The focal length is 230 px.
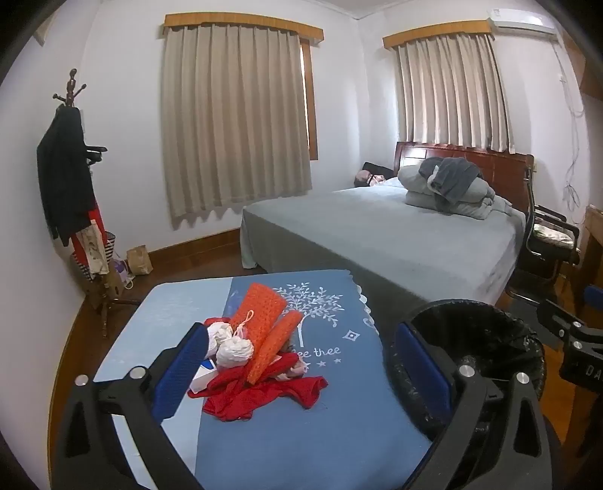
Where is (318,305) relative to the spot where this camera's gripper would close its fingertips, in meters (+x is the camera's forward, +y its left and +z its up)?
(0.379, -0.038, -0.075)

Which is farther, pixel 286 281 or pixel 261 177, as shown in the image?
pixel 261 177

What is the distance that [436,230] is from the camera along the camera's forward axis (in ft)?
3.41

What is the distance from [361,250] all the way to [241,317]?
2.052 ft

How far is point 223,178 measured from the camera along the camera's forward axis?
79.04 inches

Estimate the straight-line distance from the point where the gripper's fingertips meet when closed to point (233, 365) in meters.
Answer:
0.22

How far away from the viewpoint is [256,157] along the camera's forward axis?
2.10 m

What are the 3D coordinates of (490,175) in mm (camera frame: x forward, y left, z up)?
(1610, -1873, 812)

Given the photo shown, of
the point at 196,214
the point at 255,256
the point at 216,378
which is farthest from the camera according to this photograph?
the point at 196,214

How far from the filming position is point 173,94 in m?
1.47

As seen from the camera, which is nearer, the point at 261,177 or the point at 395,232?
the point at 395,232

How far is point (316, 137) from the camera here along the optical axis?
247.3cm

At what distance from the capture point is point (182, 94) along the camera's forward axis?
149.4cm

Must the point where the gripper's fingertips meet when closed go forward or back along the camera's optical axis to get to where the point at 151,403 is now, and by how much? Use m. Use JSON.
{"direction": "back", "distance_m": 0.076}

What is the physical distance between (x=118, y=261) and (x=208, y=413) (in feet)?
6.79

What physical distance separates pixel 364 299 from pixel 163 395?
1.722 ft

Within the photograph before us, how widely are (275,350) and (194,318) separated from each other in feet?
0.88

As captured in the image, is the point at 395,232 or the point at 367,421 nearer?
the point at 367,421

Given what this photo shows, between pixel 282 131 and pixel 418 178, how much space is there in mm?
1455

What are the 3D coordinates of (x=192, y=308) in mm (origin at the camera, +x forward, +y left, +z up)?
(514, 267, -126)

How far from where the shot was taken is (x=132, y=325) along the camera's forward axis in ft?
1.44

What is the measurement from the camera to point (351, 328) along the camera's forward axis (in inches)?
16.97

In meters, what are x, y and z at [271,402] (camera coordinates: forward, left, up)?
(0.289, 0.044, -0.213)

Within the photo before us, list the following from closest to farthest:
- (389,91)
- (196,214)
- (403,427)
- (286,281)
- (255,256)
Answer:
(403,427) < (286,281) < (255,256) < (196,214) < (389,91)

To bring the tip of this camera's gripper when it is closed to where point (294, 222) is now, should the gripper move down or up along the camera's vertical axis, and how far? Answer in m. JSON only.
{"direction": "up", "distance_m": 0.226}

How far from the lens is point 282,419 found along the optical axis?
0.26 metres

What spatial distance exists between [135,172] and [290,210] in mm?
1493
